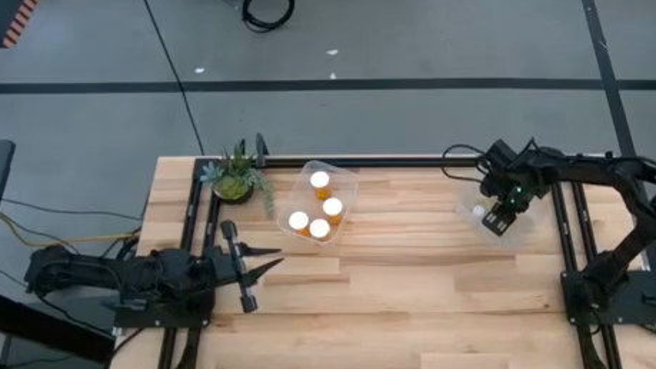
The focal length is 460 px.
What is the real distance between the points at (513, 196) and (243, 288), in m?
0.592
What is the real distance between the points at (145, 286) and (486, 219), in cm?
71.0
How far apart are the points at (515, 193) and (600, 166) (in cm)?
23.5
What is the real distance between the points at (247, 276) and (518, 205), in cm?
59.4
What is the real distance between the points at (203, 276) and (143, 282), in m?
0.109
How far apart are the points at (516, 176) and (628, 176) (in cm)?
22.4
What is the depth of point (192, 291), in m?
0.858
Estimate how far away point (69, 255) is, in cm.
86.1
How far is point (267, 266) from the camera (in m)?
0.885
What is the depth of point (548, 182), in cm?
86.2
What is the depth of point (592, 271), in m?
0.911
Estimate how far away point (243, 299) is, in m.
0.853
